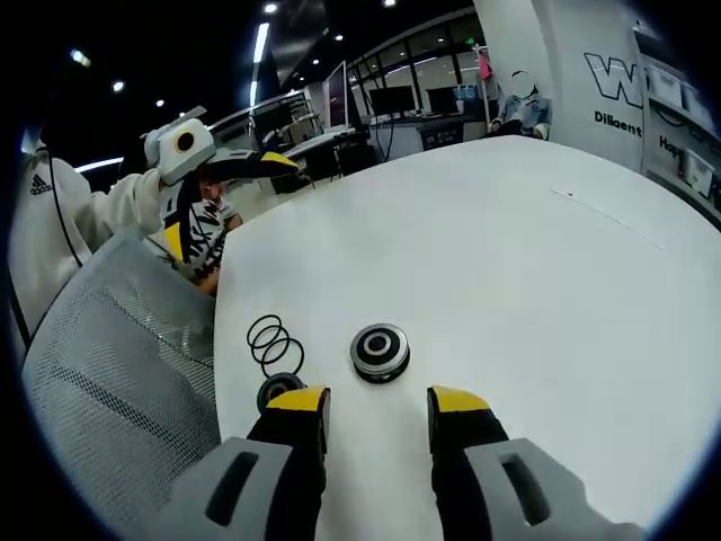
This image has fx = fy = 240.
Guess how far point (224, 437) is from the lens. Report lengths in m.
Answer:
Close to 0.137 metres.
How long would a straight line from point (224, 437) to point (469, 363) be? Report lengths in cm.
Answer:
approx 20.5 centimetres
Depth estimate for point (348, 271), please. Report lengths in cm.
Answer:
Around 27.0 centimetres.
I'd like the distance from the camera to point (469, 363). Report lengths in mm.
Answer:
The camera is 153 millimetres from point (469, 363).
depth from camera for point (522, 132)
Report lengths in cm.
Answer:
Point (522, 132) sits about 138.9 centimetres away.
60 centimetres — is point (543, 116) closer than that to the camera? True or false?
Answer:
false
